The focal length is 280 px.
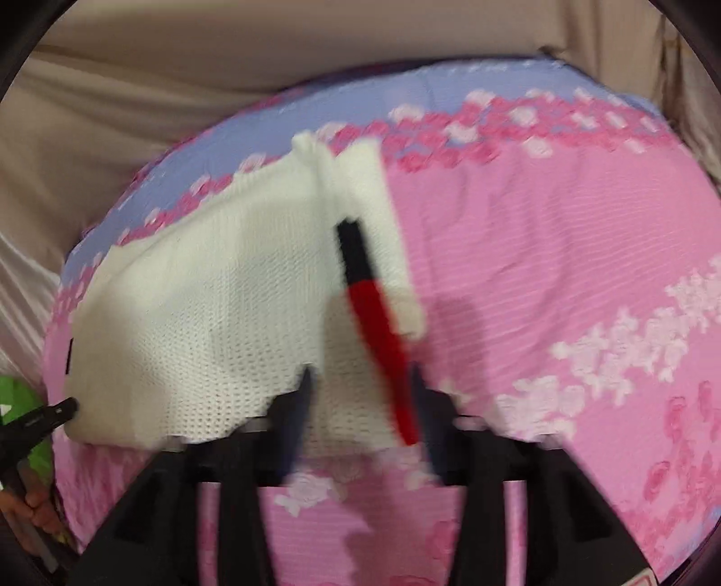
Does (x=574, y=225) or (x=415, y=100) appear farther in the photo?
(x=415, y=100)

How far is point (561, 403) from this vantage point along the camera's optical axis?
0.461ft

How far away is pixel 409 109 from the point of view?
27.9 cm

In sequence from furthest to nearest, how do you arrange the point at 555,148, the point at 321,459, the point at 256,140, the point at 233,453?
1. the point at 256,140
2. the point at 555,148
3. the point at 321,459
4. the point at 233,453

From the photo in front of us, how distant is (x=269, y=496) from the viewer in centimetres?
16.2

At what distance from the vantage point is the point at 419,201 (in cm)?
22.8

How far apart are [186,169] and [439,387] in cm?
49.2

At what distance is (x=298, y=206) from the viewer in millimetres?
211

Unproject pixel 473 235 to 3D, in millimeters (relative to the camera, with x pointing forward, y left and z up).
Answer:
(203, -87, 56)

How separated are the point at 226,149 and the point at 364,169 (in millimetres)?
273

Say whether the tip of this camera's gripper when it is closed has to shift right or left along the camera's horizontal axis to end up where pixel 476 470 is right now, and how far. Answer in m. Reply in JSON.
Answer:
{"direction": "right", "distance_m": 0.028}

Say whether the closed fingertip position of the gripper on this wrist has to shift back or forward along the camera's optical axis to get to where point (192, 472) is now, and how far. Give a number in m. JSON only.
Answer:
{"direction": "back", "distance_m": 0.066}

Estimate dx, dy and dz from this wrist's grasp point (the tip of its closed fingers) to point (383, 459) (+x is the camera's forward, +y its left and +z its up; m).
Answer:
(0.030, -0.012, -0.060)

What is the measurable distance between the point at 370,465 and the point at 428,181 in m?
0.23

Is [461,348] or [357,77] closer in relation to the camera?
[461,348]

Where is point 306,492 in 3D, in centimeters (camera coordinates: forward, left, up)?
(15.8, 3.8, -12.6)

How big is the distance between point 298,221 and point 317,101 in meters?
0.29

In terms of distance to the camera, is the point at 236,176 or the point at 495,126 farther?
the point at 236,176

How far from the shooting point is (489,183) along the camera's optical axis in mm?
219

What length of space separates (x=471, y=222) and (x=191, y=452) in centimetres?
23.0

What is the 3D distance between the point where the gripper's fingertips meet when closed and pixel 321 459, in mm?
79

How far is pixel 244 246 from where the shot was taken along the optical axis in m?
0.20

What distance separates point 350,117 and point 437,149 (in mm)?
135

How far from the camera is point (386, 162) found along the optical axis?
0.26 meters

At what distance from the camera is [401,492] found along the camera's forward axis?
14.8cm

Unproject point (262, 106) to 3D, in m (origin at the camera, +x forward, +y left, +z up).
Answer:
(0.409, 0.191, 0.378)

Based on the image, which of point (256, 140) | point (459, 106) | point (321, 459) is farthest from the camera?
point (256, 140)
